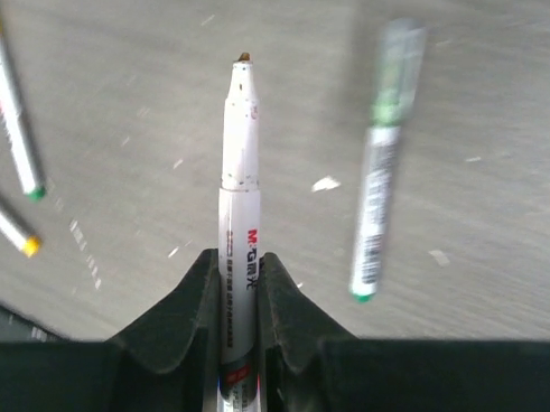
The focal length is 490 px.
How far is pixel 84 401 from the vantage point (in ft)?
0.110

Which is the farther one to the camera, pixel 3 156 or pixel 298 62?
pixel 3 156

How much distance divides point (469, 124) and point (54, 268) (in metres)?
0.280

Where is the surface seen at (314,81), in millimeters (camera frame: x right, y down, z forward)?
(18, -57, 224)

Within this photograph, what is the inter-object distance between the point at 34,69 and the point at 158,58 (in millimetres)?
86

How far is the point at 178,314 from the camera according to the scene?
0.093m

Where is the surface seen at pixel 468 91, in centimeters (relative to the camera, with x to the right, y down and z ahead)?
(8.0, -4.8, 20.4)

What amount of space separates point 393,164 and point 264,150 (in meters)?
0.063

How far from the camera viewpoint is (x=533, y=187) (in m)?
0.211

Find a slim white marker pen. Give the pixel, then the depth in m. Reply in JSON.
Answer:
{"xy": [239, 152], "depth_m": 0.120}

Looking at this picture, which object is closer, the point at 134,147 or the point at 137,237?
the point at 134,147

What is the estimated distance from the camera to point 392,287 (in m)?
0.251

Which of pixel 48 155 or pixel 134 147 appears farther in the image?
pixel 48 155

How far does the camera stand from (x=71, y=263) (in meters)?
0.326

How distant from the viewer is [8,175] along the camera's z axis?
1.030ft

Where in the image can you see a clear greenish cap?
(393, 80)

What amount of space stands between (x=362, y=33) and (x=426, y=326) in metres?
0.149

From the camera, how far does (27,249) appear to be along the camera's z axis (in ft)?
1.060

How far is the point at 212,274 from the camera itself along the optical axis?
0.386 ft
